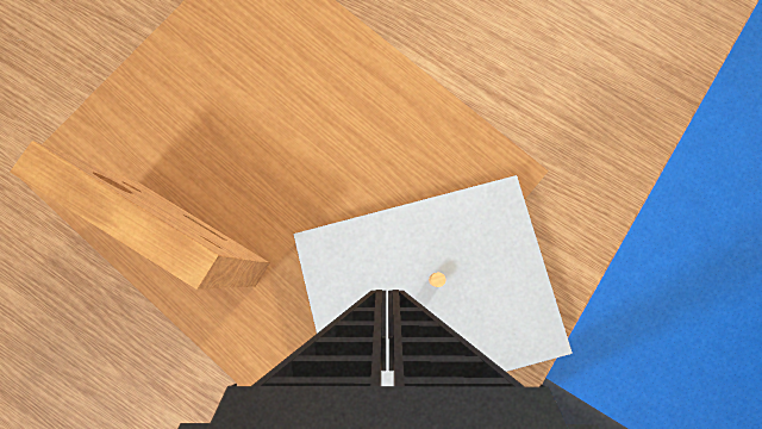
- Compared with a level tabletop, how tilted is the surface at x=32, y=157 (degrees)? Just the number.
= 0
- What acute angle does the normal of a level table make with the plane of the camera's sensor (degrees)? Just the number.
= 82
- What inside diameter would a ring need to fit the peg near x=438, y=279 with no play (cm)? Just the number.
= 1.1
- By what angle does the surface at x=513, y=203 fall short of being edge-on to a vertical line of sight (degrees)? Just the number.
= 90
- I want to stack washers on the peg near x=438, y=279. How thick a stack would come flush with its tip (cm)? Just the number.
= 2.0
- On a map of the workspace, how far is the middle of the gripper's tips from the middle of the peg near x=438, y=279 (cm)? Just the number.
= 4.0
